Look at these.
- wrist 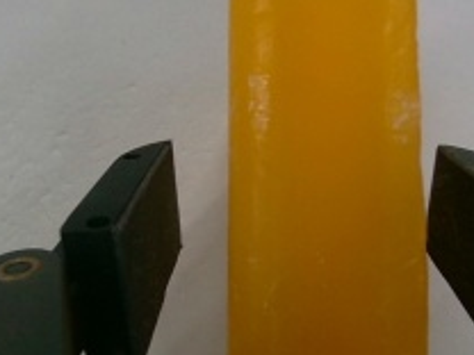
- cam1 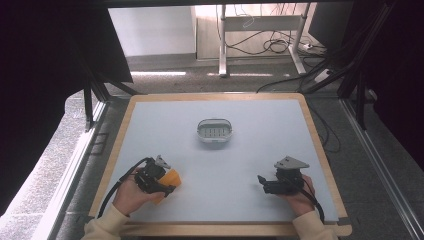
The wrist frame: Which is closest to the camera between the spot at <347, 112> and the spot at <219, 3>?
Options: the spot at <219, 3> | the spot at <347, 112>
the spot at <347, 112>
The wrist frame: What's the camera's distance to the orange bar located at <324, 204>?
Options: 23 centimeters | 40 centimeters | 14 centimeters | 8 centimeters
8 centimeters
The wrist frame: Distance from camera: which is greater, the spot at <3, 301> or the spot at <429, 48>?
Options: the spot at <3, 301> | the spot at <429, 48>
the spot at <429, 48>
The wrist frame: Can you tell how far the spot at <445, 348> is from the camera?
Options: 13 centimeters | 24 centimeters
13 centimeters
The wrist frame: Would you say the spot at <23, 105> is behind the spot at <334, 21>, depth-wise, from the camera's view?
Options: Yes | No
Yes
